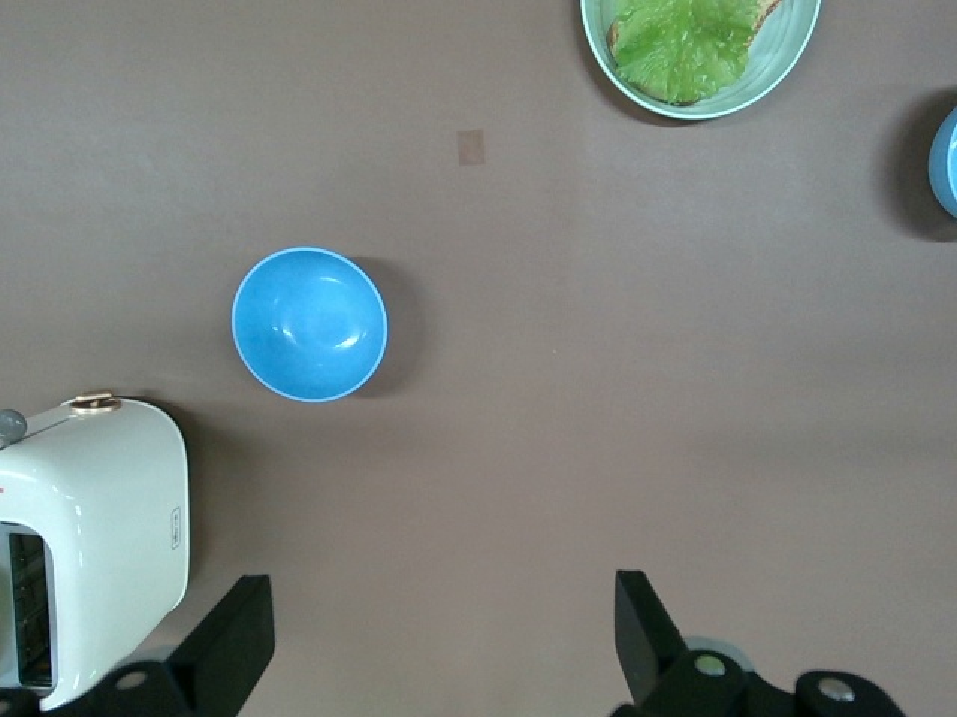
- the white toaster at <90, 554> forward offset from the gripper tips along the gripper's pointing direction: 26.6cm
- the white toaster at <90, 554> left/right of gripper: left
